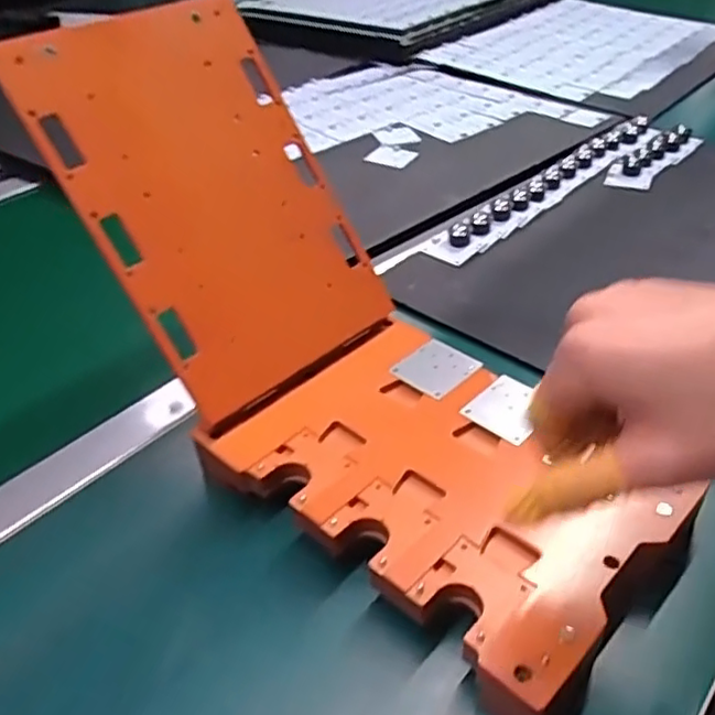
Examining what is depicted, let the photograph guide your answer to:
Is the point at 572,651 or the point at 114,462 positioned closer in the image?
the point at 572,651

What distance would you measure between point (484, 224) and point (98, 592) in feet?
1.45

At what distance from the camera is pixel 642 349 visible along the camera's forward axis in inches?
9.35

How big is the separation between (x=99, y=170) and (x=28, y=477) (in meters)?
0.20

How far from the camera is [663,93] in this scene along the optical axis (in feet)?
2.94

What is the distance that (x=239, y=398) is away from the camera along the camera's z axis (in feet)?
1.37

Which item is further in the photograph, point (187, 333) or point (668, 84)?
point (668, 84)

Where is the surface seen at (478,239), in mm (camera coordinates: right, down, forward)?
(109, -106, 623)

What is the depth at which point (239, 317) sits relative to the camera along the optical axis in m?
0.43

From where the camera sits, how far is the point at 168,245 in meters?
0.41

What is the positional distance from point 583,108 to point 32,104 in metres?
0.66

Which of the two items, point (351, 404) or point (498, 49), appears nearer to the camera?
point (351, 404)

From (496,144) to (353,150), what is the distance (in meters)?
0.17

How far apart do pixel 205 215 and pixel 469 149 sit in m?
0.46

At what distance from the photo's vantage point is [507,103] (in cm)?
87.4

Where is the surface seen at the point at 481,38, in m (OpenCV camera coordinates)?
(0.187, -0.479, 1.048)

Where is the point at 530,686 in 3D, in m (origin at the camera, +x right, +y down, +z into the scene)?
(0.074, 0.142, 0.290)

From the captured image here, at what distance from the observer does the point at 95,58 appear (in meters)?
0.40

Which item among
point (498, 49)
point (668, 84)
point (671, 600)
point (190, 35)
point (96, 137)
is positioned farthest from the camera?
point (498, 49)

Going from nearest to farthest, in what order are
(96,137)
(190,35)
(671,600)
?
(671,600) → (96,137) → (190,35)

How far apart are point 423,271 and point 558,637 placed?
1.179ft

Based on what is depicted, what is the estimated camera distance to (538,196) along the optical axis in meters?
0.68

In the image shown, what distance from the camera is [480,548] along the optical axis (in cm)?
34.6
